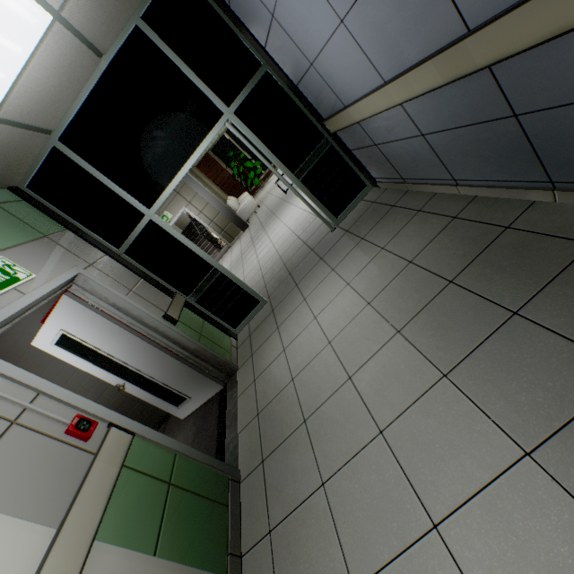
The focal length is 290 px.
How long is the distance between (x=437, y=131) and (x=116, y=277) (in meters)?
3.56

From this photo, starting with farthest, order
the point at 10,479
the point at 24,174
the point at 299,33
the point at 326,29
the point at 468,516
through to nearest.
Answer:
the point at 24,174 → the point at 299,33 → the point at 326,29 → the point at 10,479 → the point at 468,516

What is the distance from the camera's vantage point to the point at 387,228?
3111mm

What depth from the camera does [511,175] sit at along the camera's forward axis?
6.23ft

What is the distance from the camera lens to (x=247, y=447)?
2.59 m

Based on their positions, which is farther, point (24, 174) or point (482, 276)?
point (24, 174)

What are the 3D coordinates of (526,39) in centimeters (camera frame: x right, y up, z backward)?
(95, 99, -114)

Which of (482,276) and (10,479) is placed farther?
(482,276)

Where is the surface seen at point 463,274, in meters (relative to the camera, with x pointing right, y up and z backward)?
(1.21, 0.08, -1.96)

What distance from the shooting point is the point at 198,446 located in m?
3.28

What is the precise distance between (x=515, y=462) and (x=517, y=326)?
2.18ft

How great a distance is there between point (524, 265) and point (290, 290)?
108 inches

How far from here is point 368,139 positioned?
3045mm

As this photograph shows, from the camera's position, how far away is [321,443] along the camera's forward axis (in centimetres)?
199

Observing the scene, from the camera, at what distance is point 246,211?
10992 mm

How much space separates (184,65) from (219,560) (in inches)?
178

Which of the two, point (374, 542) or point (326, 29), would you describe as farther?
point (326, 29)

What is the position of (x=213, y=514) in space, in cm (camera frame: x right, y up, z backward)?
(-52, -160, -201)

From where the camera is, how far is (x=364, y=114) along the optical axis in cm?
255

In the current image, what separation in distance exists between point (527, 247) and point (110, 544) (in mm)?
2838

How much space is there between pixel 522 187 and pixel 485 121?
1.79ft

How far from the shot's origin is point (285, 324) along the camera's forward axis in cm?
353

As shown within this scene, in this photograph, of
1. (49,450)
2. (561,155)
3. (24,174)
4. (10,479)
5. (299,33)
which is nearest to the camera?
(10,479)
